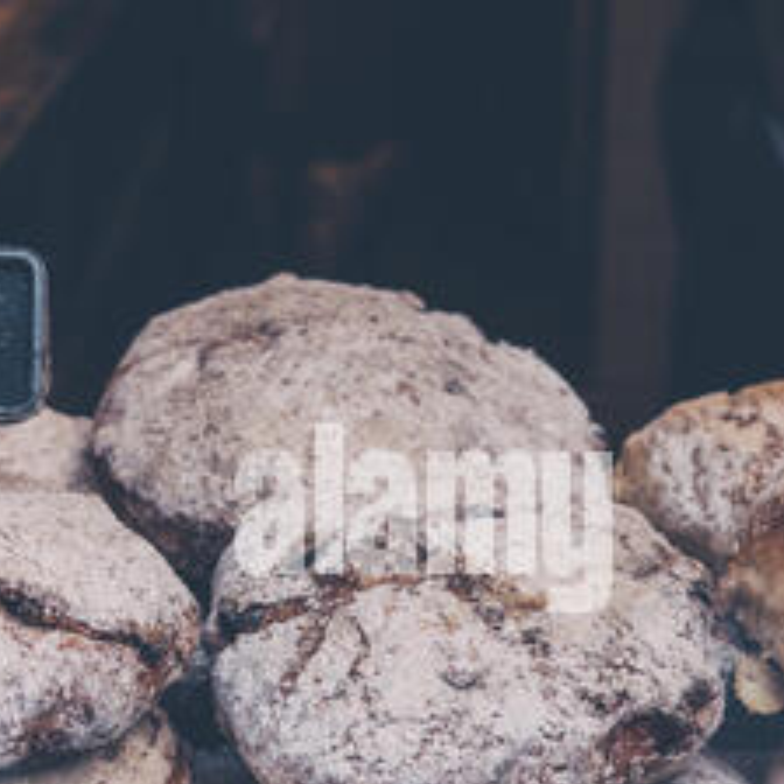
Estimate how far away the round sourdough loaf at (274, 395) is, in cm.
89.3
